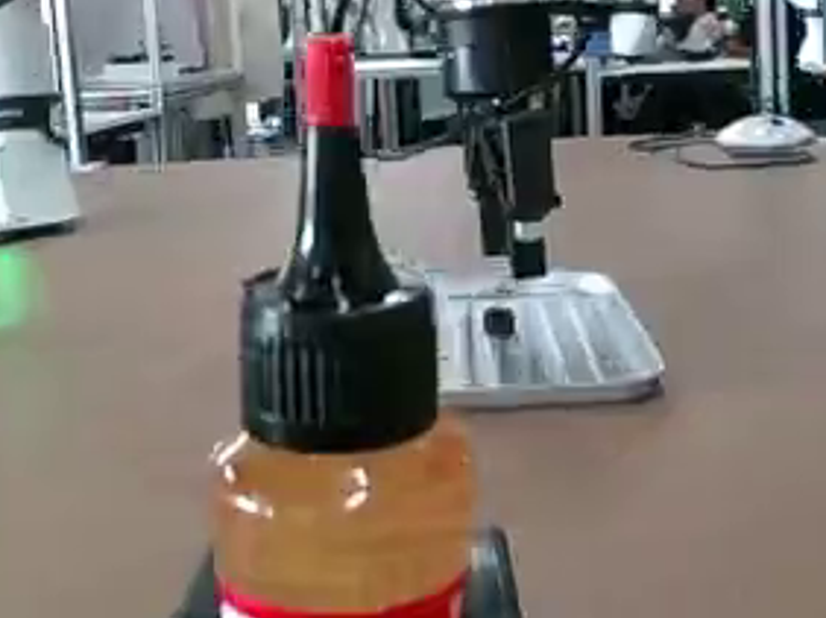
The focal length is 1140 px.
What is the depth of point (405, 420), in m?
0.12
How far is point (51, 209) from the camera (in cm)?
122.2
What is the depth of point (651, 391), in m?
0.60
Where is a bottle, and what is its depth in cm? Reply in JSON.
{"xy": [344, 481], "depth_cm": 11.5}
